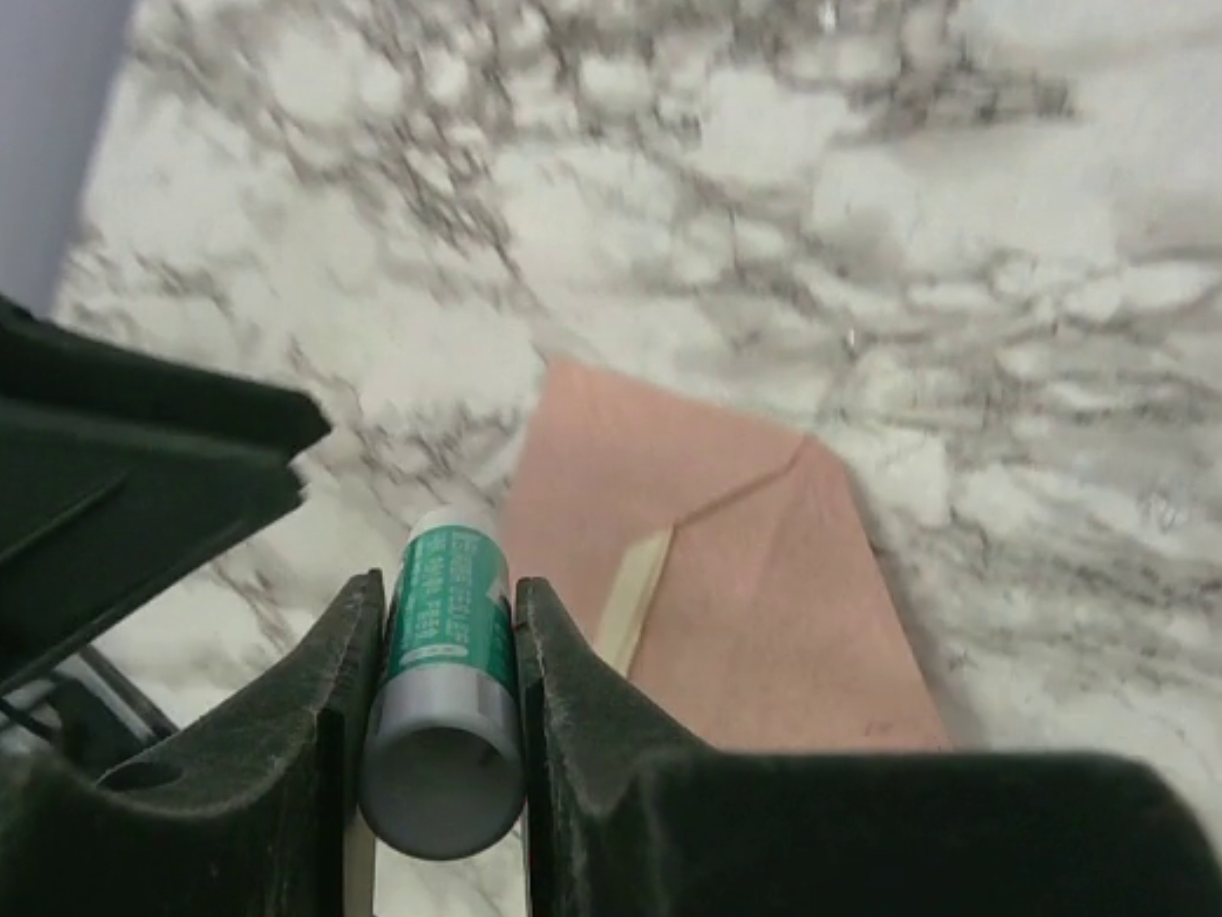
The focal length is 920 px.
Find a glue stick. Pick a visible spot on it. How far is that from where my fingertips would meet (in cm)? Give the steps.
Where the fingertips would meet: at (461, 601), depth ≈ 14.9 cm
Glue stick: at (439, 768), depth ≈ 10.5 cm
Ahead = object depth - fingertip depth = 10.5 - 14.9 = -4.4 cm
Right of the fingertips ≈ -0.1 cm
Down from the fingertips ≈ 1.4 cm
Distance = √(ahead² + right² + down²) = √((-4.4)² + (-0.1)² + 1.4²) = 4.6 cm
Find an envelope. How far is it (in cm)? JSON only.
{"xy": [695, 533], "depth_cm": 32.8}
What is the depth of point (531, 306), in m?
0.38
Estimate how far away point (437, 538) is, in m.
0.15
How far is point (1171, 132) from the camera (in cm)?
25.5
